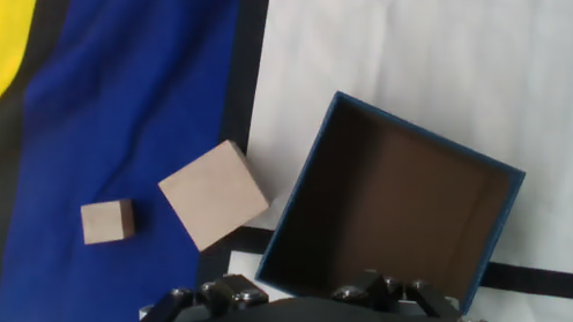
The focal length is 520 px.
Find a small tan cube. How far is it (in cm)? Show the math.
Location: (106, 216)
Opposite edges: (105, 202), (110, 241)
Size in the image = sqrt((110 - 105)**2 + (241 - 202)**2) = 39 px
Real size ~ 3.1 cm
Depth = focal length * real size / size in the image = 520 * 3.1 / 39 = 41.3 cm
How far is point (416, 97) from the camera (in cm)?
44.7
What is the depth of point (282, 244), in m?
0.427
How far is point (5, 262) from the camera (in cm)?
43.1
